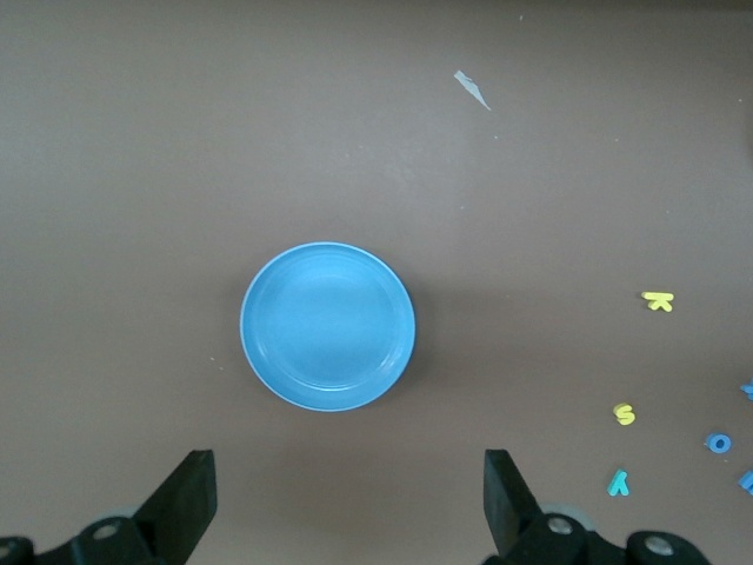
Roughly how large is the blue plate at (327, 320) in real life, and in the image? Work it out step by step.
Real size ~ 19.8 cm
Opposite edges: (240, 327), (414, 327)
Size in pixels = 414 - 240 = 174 px
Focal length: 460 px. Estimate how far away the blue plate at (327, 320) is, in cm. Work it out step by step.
Depth = focal length * real size / size in pixels = 460 * 19.8 / 174 = 52.3 cm
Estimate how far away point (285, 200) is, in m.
0.517
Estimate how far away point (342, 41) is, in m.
0.489
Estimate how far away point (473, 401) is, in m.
0.552
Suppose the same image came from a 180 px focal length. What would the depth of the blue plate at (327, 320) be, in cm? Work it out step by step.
Depth = focal length * real size / size in pixels = 180 * 19.8 / 174 = 20.5 cm
